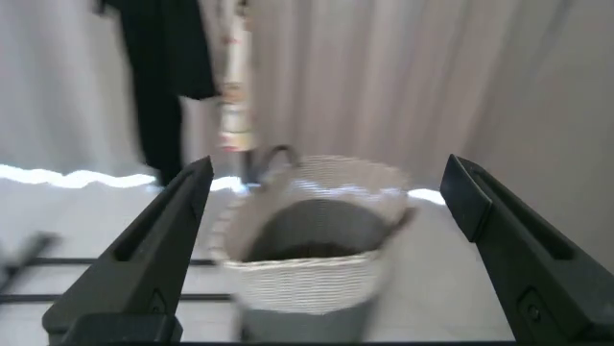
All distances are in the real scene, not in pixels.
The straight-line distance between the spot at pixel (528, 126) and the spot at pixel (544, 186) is twenty-four centimetres.
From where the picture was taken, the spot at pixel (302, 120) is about one hundred thirty-seven centimetres away.
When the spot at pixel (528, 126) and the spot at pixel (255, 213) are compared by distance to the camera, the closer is the spot at pixel (255, 213).
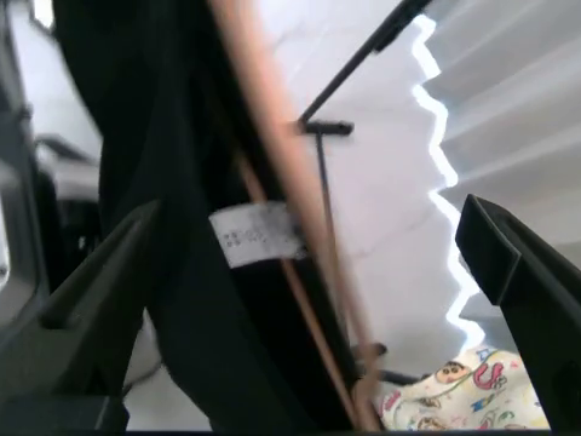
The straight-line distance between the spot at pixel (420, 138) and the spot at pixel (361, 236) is forty-six centimetres.
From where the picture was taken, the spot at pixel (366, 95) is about one hundred forty-four centimetres away.
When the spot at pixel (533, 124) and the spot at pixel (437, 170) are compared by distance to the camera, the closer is the spot at pixel (533, 124).
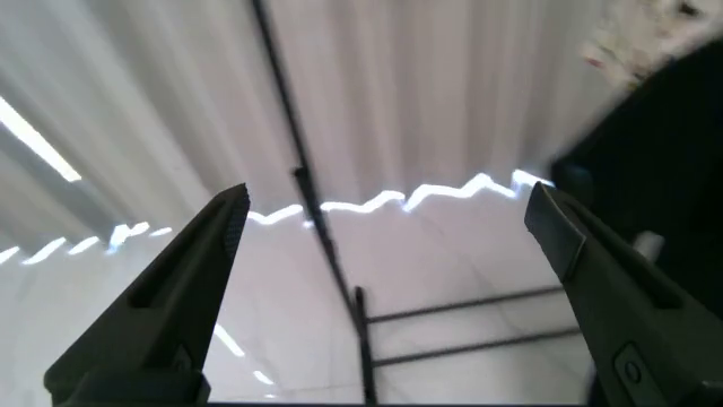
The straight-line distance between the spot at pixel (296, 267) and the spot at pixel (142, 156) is sixty-nine centimetres.
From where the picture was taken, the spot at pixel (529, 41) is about one hundred thirteen centimetres away.
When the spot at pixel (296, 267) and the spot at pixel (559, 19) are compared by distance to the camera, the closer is the spot at pixel (559, 19).
